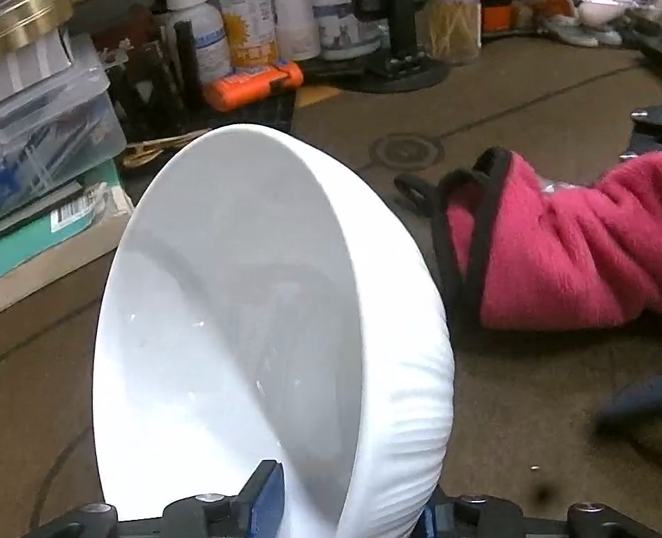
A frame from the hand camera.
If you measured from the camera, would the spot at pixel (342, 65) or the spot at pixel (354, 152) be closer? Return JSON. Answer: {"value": "spot at pixel (354, 152)"}
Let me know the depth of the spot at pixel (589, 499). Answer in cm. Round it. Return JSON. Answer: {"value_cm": 15}
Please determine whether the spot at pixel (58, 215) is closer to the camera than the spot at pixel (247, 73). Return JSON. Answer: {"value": true}
